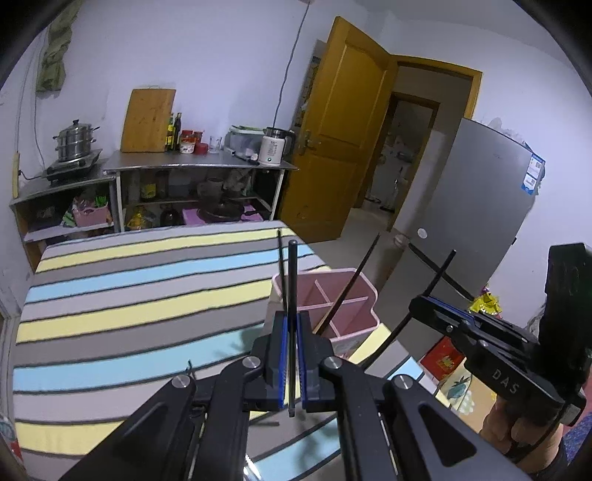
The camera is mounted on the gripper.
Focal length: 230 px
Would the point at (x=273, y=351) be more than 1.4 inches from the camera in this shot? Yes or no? Yes.
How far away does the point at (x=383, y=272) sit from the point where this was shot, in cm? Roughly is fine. 205 centimeters.
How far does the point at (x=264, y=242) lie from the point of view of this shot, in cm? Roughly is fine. 62 centimeters.
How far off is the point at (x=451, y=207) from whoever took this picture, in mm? 894 millimeters.
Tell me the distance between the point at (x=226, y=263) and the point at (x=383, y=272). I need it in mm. 1853 millimeters.
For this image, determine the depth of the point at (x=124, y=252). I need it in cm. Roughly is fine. 43 centimeters.
